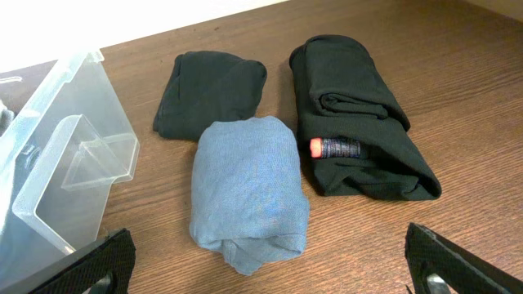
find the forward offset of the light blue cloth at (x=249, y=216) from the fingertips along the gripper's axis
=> 7.4 centimeters
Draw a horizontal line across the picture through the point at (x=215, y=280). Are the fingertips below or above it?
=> above
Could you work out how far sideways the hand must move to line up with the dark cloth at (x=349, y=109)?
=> right by 8.7 centimeters
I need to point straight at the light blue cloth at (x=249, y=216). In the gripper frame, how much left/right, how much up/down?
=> left by 0.7 centimeters, down by 4.9 centimeters
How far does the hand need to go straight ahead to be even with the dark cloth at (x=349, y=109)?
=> 17.9 centimeters
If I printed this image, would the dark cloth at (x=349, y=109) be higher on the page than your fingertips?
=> yes
